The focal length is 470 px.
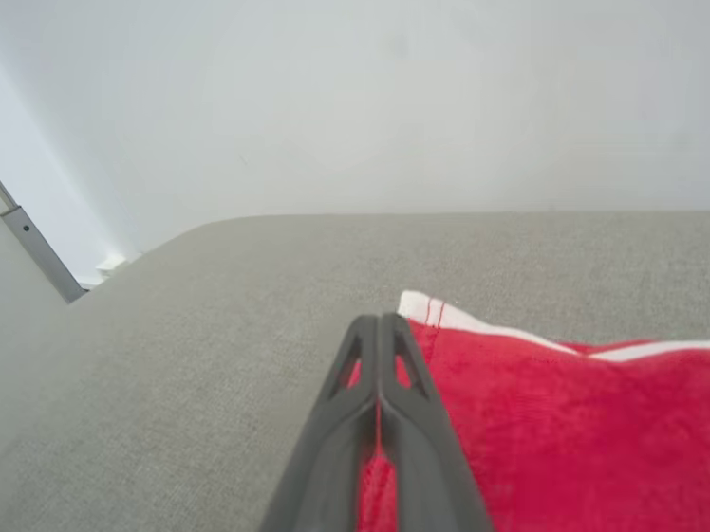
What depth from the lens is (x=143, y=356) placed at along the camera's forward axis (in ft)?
1.19

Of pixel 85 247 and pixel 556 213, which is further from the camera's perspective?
pixel 85 247

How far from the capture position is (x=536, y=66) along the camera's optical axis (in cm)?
46.0

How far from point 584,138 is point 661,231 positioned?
0.23 m

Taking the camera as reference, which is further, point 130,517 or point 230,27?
point 230,27

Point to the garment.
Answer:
(642, 451)

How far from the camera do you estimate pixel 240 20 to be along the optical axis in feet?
2.05

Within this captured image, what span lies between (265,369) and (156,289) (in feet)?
0.85

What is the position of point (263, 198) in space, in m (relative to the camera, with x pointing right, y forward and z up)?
(-0.143, 0.766, 0.104)

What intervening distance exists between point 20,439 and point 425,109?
19.06 inches

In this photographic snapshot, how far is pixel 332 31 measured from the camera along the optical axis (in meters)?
0.56

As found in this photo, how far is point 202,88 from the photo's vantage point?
2.359ft

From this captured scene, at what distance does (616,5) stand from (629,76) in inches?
2.35

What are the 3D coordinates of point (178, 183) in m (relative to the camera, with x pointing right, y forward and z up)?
(-0.307, 0.866, 0.142)

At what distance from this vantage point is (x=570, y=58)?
0.44 m

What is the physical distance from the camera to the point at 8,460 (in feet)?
1.03

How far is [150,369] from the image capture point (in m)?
0.34
